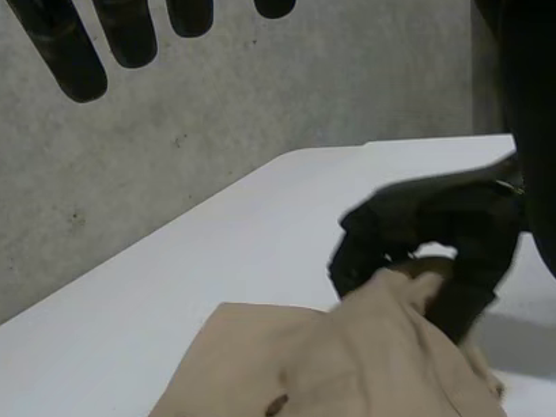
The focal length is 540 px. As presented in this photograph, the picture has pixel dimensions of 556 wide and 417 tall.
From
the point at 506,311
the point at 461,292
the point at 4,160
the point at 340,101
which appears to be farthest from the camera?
the point at 340,101

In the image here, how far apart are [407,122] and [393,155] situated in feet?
1.988

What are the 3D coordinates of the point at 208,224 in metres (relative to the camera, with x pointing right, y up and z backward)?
(-0.099, -0.024, -0.768)

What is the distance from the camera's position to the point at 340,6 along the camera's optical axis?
114.1 centimetres

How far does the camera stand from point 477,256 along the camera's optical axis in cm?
27.0

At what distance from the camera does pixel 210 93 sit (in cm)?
88.9

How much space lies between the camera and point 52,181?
2.296 feet

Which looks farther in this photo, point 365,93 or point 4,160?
point 365,93

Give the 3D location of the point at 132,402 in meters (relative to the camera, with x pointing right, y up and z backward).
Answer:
(-0.115, -0.155, -0.423)

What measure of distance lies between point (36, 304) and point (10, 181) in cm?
16.0

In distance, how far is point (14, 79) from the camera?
0.660 metres

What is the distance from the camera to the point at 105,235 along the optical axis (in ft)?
2.486

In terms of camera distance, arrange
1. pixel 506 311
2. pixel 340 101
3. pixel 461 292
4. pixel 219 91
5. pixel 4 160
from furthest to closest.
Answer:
1. pixel 340 101
2. pixel 219 91
3. pixel 4 160
4. pixel 506 311
5. pixel 461 292

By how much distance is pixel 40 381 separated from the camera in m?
0.498

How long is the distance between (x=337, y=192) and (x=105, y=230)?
33.1cm

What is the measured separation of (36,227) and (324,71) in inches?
26.10

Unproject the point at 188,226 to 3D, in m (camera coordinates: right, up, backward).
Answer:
(-0.132, -0.026, -0.791)

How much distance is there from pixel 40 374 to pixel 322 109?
77.4 centimetres

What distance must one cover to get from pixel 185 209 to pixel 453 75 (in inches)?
41.06

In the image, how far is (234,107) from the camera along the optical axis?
931 mm

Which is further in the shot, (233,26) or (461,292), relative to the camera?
(233,26)

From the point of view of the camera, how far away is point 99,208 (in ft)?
2.465

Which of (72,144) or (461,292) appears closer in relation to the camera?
(461,292)
